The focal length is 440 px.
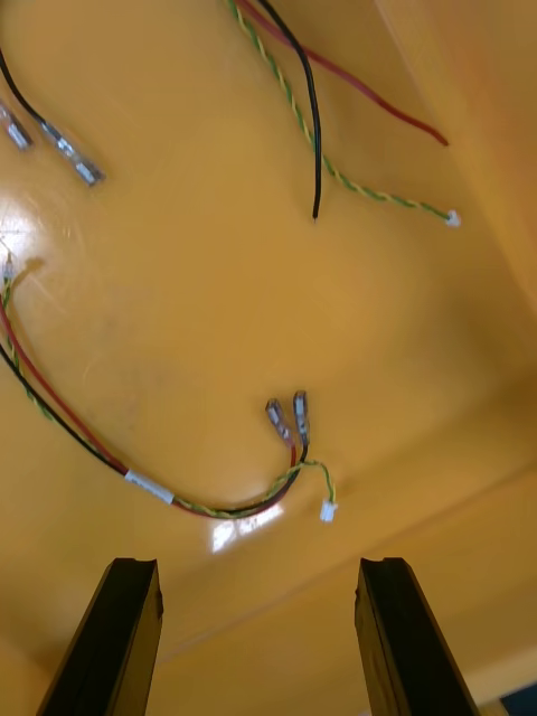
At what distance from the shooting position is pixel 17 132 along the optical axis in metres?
0.140

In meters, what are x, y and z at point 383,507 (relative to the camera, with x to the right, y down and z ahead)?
(0.057, 0.068, 0.201)

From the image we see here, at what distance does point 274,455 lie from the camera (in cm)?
19.1

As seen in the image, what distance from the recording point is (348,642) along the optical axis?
0.187 metres

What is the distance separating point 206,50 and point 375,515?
194mm

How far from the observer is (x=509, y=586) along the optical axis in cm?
16.6

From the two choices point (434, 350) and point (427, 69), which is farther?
point (434, 350)

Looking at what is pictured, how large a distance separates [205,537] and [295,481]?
52mm

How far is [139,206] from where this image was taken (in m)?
0.154

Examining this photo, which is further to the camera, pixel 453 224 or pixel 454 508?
pixel 454 508

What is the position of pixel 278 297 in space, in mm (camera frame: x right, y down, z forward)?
(7, -23, 166)

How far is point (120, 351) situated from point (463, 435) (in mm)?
147

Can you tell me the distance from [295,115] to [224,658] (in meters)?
0.240

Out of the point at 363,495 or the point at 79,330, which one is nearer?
the point at 79,330

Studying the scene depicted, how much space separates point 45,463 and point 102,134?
135mm

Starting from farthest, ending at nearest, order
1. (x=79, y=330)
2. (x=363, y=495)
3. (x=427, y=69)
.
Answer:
(x=363, y=495), (x=79, y=330), (x=427, y=69)

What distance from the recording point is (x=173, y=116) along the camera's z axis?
145 millimetres

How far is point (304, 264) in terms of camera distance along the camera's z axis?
0.532 ft

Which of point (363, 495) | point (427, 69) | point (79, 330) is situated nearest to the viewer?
point (427, 69)

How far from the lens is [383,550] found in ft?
0.679

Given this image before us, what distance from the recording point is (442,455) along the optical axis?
0.627 feet

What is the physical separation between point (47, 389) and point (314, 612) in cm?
15.7

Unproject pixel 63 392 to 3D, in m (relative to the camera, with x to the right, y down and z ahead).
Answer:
(-0.079, 0.014, 0.179)
